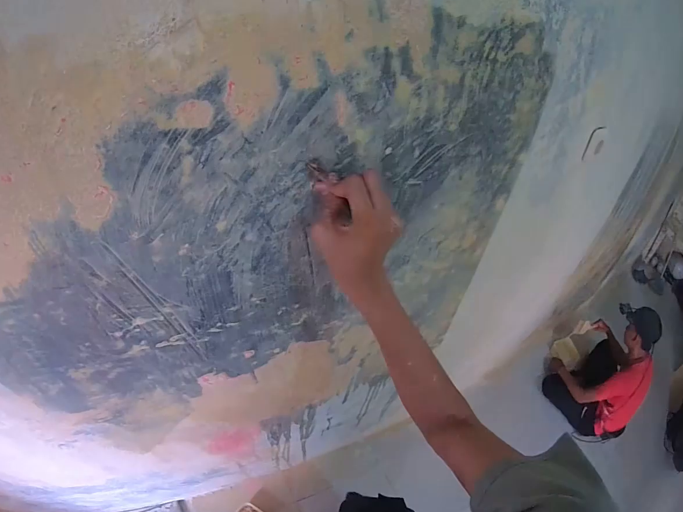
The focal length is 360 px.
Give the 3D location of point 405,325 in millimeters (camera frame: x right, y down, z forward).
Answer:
(75, 78, 402)

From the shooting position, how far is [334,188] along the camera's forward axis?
0.347m

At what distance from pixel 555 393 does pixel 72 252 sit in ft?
6.563

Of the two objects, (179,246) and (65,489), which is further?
(65,489)

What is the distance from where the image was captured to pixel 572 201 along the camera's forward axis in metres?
0.730

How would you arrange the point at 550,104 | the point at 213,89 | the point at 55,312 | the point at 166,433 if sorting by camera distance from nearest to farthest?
1. the point at 213,89
2. the point at 55,312
3. the point at 550,104
4. the point at 166,433

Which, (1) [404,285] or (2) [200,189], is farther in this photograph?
(1) [404,285]

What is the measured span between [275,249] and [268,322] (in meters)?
0.140

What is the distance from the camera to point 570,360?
5.422 ft

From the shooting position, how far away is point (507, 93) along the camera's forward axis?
1.287 ft

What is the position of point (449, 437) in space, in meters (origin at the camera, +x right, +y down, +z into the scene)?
(0.137, 0.212, 0.377)

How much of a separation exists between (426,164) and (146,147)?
0.310 meters

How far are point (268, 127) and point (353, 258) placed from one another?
146 mm

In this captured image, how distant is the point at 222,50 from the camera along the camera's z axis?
22.6 cm

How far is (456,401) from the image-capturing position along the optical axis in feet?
1.280

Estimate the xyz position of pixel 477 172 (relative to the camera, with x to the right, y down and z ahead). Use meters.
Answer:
(0.196, -0.118, 0.475)

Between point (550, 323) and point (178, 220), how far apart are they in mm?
2028

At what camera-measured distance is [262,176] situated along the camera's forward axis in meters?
0.328

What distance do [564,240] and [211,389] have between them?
96.1 cm

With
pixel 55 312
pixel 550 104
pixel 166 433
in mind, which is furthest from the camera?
pixel 166 433

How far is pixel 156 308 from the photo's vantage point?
1.234 feet

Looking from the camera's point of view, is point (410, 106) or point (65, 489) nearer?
point (410, 106)

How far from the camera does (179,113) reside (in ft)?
0.803
